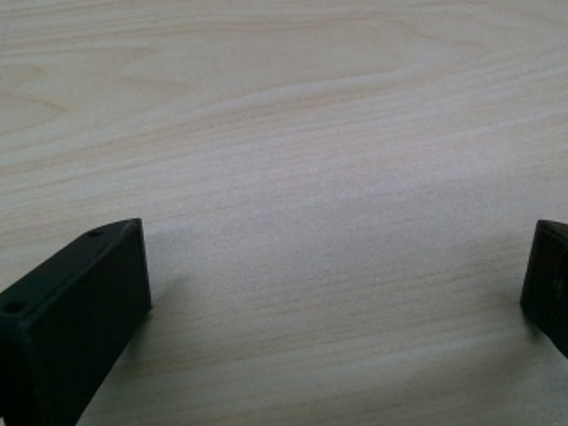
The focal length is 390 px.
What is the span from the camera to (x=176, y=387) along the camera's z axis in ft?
0.294

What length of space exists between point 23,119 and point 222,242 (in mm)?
83

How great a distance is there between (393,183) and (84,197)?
0.090m

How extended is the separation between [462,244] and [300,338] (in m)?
0.049

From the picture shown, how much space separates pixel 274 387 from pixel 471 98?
10.6cm

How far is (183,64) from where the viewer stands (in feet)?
0.450

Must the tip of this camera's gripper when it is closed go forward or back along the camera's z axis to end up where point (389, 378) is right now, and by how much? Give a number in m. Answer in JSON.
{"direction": "back", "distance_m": 0.026}

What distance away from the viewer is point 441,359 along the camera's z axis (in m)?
0.088

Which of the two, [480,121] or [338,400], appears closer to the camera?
[338,400]

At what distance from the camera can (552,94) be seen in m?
0.122

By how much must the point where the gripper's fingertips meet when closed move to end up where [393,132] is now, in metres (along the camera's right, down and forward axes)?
(0.020, -0.033, 0.005)

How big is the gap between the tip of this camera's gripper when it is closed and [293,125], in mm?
38

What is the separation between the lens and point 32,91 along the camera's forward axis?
0.136m

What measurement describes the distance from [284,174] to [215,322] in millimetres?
45

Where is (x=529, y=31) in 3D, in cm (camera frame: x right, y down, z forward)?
(9.0, -6.6, 13.6)

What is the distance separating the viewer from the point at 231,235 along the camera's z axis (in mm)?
106

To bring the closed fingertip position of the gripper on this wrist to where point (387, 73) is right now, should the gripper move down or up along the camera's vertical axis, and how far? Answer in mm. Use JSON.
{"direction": "up", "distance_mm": 55}

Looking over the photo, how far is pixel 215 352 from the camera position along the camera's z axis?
92 mm

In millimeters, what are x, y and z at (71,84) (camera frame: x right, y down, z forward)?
(-73, -45, 136)

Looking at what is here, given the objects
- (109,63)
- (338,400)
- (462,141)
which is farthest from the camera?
(109,63)

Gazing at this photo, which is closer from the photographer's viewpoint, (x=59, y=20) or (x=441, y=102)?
(x=441, y=102)

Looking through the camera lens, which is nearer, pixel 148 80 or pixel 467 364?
pixel 467 364

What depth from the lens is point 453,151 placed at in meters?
0.114

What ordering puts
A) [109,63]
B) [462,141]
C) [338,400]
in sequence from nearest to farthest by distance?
1. [338,400]
2. [462,141]
3. [109,63]

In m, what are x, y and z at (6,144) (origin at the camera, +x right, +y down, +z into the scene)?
(-0.088, -0.022, 0.125)

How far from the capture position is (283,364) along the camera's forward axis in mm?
90
